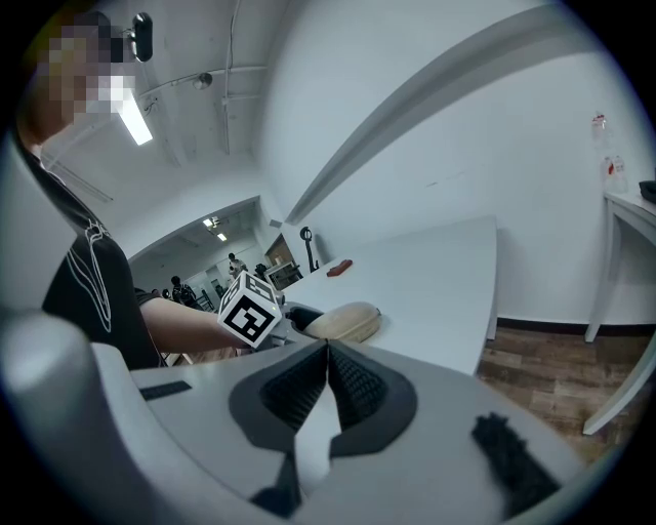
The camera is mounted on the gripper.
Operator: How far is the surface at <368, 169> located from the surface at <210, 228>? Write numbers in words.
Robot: Four hundred fifty-six centimetres
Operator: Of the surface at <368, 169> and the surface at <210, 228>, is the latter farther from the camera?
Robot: Yes
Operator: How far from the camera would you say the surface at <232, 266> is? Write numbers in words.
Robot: Four hundred three centimetres
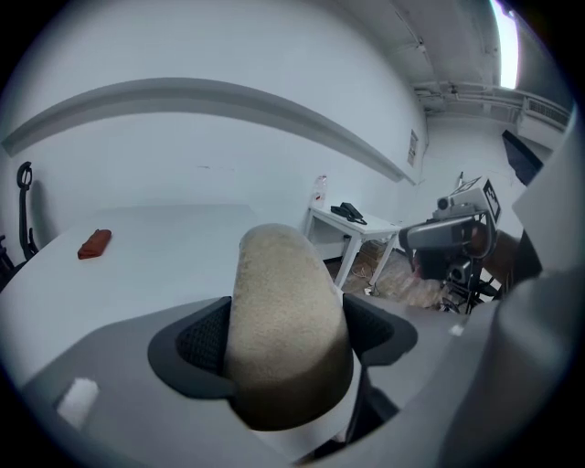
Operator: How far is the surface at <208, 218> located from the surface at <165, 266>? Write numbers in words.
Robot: Thirty-eight centimetres
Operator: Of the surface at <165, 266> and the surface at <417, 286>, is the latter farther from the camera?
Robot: Yes
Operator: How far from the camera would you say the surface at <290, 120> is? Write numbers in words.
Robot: Eighty-two centimetres
